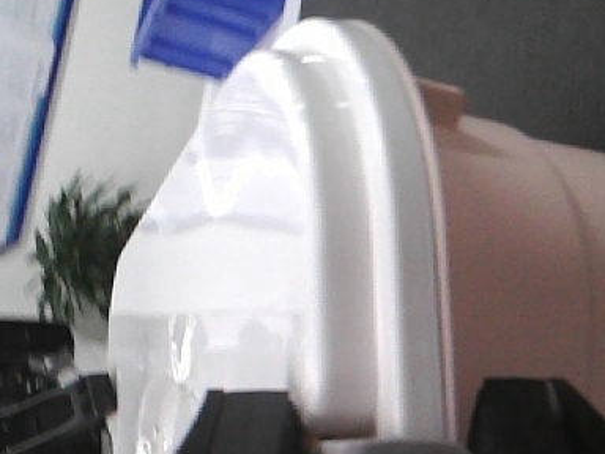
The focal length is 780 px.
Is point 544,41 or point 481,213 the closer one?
point 481,213

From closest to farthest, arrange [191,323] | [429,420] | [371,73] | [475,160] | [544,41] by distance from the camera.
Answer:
[429,420], [371,73], [475,160], [191,323], [544,41]

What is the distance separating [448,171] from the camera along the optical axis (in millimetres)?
137

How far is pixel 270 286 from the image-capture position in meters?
0.15

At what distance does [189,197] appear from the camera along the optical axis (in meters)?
0.20

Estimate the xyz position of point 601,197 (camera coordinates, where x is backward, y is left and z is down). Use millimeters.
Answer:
(-155, -61, -6)

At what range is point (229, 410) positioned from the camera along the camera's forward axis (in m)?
0.10

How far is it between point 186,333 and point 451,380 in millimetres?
101

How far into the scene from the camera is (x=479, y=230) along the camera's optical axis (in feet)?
0.44

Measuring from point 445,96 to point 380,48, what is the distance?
2.1 centimetres

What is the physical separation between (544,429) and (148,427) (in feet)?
0.48

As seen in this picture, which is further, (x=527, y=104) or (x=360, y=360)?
(x=527, y=104)

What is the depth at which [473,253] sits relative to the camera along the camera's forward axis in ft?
0.43

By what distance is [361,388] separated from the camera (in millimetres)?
103

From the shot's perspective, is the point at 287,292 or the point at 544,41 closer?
the point at 287,292

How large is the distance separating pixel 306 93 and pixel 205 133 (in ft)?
0.21

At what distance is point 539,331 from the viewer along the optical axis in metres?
0.14

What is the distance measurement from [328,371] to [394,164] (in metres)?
0.03

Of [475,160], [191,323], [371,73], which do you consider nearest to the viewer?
[371,73]

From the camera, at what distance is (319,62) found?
0.436ft

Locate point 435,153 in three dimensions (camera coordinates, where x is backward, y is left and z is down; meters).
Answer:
(-0.117, -0.020, -0.011)

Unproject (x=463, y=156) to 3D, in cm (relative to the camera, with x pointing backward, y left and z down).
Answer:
(-14.2, -3.0, -1.3)

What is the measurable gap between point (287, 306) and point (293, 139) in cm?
3.1
